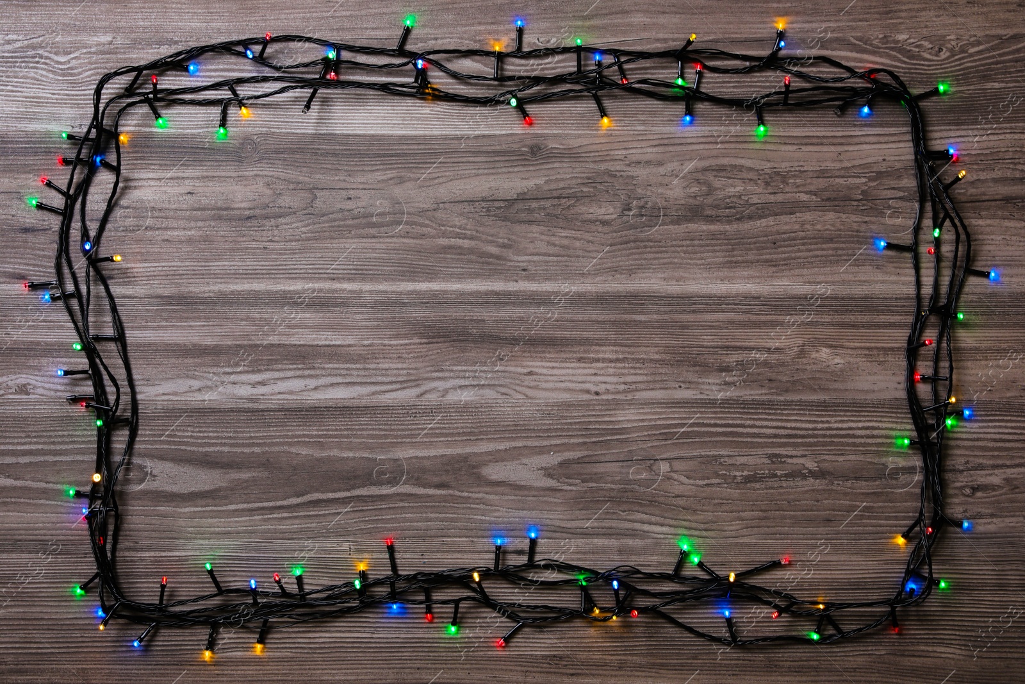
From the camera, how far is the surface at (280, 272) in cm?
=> 69.3 cm from the camera.
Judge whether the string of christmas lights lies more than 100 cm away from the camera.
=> No.
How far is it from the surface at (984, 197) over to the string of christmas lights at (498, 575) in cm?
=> Somewhere around 53.8 cm.
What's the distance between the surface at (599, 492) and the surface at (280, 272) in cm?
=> It comes to 33.6 cm.
